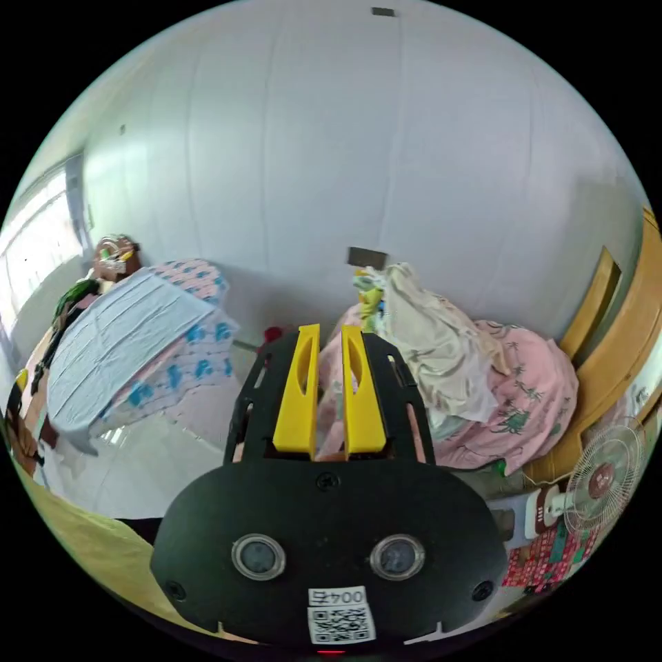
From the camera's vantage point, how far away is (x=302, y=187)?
1.899ft

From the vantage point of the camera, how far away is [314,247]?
2.381ft

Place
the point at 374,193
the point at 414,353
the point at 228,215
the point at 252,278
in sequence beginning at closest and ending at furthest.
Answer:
the point at 414,353 → the point at 374,193 → the point at 228,215 → the point at 252,278

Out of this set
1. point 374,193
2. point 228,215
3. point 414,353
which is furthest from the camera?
point 228,215

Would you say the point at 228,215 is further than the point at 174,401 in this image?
Yes

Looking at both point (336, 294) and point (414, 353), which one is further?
point (336, 294)

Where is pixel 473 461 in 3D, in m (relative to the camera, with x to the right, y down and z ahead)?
(0.629, 0.558, 0.600)

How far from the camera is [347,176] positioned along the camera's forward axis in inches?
20.73

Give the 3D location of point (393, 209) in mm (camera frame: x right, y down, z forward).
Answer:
(216, -436, 569)

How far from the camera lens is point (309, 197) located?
0.60 meters

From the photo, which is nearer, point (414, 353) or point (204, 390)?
point (414, 353)

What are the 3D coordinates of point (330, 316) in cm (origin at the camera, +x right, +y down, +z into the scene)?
(-0.3, -9.3, 93.5)

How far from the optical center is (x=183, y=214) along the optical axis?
0.70 metres

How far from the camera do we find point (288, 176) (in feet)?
1.82

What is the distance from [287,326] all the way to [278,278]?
0.952 feet

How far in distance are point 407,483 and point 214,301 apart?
2.395ft

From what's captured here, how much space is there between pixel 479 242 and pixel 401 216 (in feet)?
1.04

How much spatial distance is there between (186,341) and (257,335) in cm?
68.6

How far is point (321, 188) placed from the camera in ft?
1.87

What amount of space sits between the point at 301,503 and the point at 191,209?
1150 mm

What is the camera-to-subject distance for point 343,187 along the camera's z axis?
55.4 centimetres

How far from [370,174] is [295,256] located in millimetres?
440

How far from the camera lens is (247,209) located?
660 millimetres
